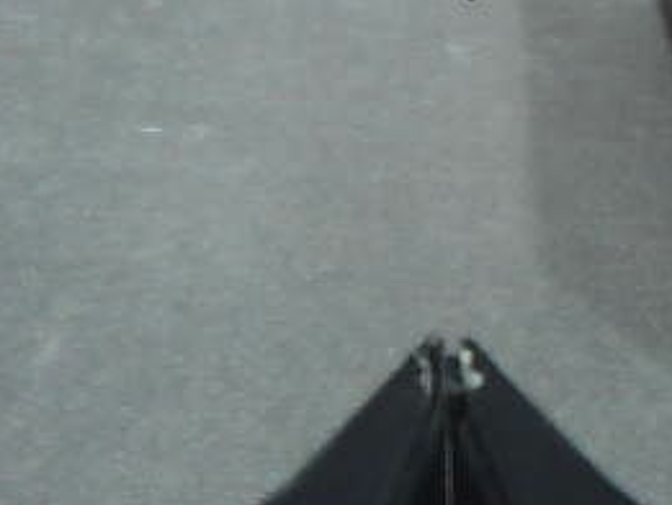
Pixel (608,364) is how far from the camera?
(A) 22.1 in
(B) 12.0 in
B
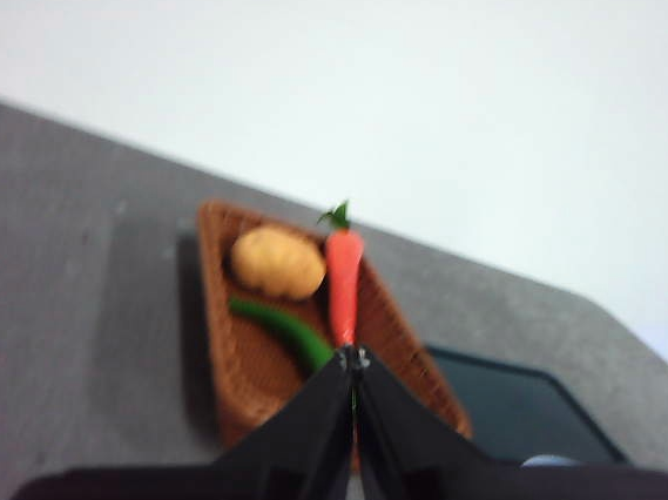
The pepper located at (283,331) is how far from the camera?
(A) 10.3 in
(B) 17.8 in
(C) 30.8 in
B
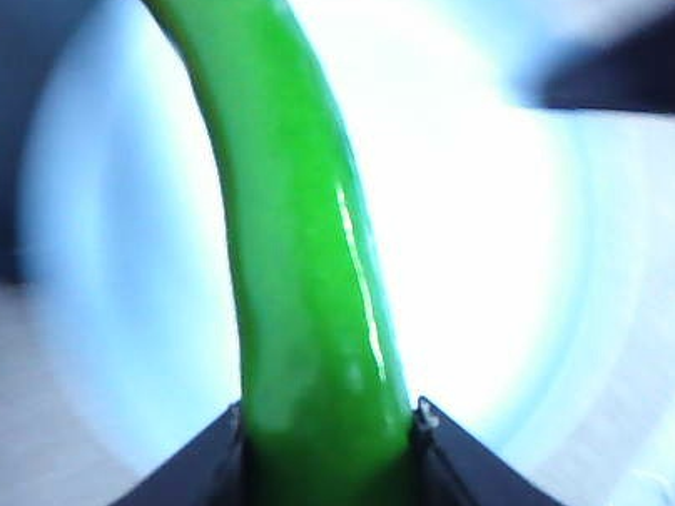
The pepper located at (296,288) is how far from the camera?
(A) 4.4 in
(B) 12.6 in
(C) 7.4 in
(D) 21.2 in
A
